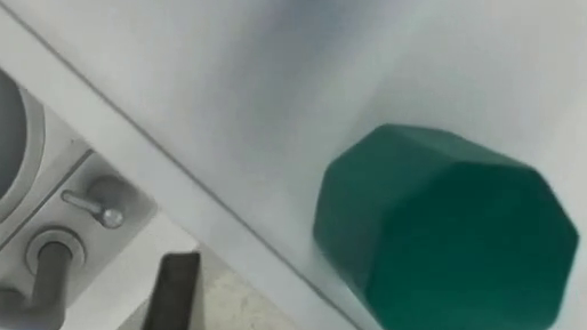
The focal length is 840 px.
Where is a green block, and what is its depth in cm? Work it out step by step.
Pixel: (443, 225)
Endpoints: (367, 303), (534, 170)
Apparent span = √((534 − 367)² + (303 − 170)²) = 213 px
True span ≈ 3.6 cm
Distance from the camera = focal length × true span ÷ apparent span = 840 × 3.6 ÷ 213 = 14.2 cm
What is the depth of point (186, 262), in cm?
14.4
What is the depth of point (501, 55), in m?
0.18
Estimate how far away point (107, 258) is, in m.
0.56
